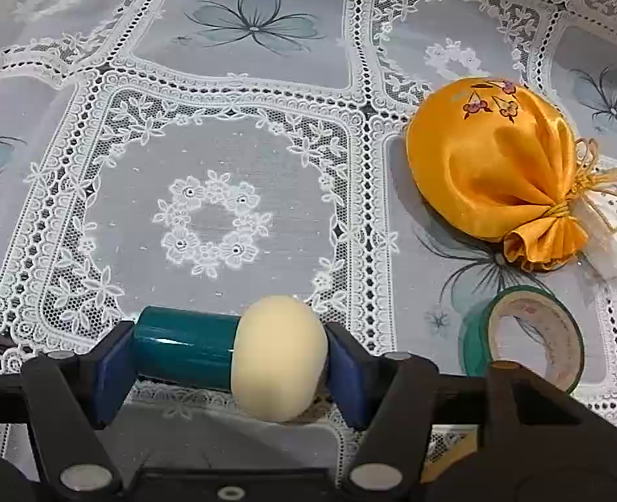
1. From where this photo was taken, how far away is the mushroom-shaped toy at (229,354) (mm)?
The mushroom-shaped toy at (229,354) sits about 129 mm away.
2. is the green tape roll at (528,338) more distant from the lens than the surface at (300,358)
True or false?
True.
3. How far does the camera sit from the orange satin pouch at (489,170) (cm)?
Approximately 18.2 cm.
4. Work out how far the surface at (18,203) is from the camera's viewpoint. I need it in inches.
Close to 6.3 in.
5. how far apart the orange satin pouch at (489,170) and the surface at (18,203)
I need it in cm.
They're about 18.2 cm apart.
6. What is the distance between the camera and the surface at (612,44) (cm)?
About 25.6 cm from the camera.
